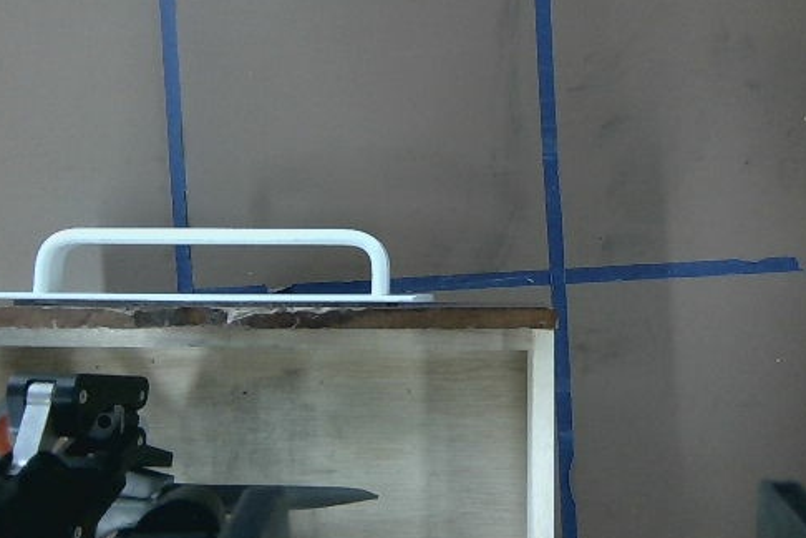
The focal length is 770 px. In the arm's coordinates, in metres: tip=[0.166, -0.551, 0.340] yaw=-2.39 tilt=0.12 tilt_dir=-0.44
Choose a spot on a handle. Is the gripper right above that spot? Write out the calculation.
Handle: at (52, 254)
Going straight down, the gripper lands at: (506, 353)
Gap right in the picture ≈ -0.216 m
Gap up in the picture ≈ 0.047 m
Picture right, in the arm's axes = (cos(yaw), sin(yaw)) = (cos(-2.39), sin(-2.39)) = (-0.731, -0.683)
Picture up, in the arm's axes = (-sin(yaw), cos(yaw)) = (0.683, -0.731)
Move = gap right × picture right + gap up × picture up = -0.216 × (-0.731, -0.683) + 0.047 × (0.683, -0.731) = (0.190, 0.113) m
Target = tip + move = (0.166, -0.551) + (0.190, 0.113) = (0.356, -0.438) m
Distance to move = √(0.190² + 0.113²) = 0.221 m
Lined up (within 0.02 m)? 0.221 ≥ 0.02, so no
